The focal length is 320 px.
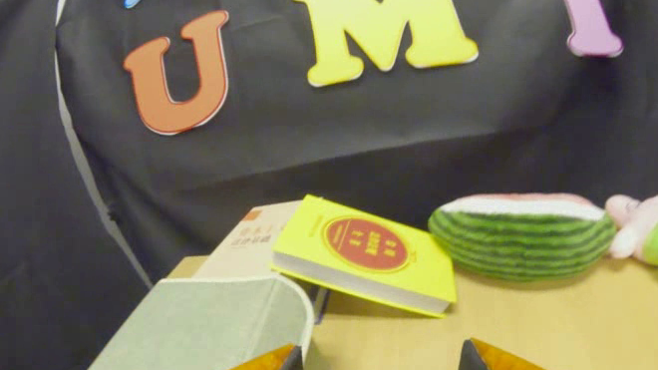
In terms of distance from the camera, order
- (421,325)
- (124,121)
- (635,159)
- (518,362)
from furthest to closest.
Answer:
(124,121) → (635,159) → (421,325) → (518,362)

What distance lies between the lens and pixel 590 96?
51.6 cm

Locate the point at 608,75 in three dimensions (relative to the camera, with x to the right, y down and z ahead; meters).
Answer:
(0.618, -0.324, 0.480)

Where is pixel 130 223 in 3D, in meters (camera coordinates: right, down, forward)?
(-0.644, 0.119, 0.875)

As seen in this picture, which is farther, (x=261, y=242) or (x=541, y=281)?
(x=261, y=242)

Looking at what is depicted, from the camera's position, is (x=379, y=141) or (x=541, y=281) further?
(x=379, y=141)

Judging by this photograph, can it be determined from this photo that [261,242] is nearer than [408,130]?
Yes

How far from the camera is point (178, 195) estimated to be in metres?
0.799

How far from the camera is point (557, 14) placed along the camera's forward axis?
1.514 ft

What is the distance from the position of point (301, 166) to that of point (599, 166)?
28.11 inches

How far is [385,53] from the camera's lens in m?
0.594

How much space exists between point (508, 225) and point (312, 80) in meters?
0.492

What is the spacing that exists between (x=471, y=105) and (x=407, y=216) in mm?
317

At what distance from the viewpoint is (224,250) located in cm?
54.1

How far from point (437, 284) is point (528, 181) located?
1.336 ft

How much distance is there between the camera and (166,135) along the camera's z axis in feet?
2.434

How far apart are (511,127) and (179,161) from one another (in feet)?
2.575

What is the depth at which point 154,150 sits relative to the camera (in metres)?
0.764

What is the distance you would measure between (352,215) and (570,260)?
0.356 meters

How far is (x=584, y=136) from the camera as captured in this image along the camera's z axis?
1.818ft

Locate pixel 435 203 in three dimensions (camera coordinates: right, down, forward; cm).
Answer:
(23.4, 4.6, 68.3)

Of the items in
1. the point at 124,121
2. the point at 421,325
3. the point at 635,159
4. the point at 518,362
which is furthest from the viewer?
the point at 124,121

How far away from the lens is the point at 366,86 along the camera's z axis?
0.624 meters
